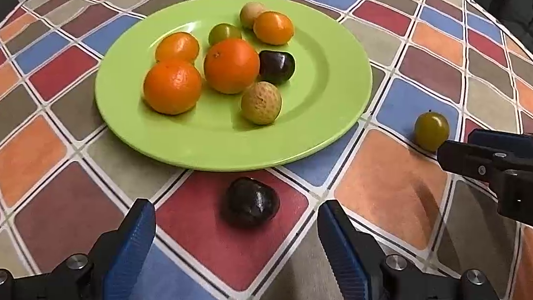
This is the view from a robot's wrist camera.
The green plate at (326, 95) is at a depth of 204 mm.
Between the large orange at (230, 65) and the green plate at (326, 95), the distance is 71 mm.
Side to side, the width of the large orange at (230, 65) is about 38 mm.
